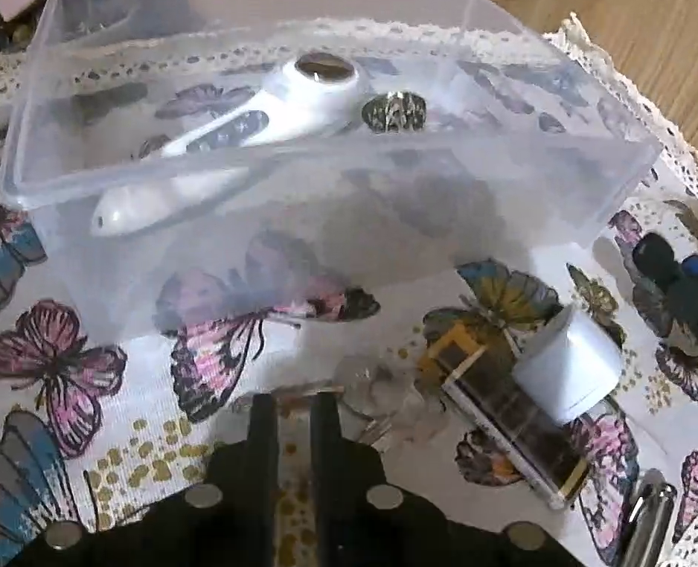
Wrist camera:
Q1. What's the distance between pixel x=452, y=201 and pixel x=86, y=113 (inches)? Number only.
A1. 7.5

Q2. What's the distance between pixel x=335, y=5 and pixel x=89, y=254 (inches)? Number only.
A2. 8.7

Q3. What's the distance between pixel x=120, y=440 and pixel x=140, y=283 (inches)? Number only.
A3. 1.9

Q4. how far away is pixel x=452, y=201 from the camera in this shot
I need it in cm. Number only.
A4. 15.1

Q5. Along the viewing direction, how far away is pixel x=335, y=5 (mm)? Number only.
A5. 240

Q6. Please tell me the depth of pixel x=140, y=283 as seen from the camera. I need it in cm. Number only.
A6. 12.0

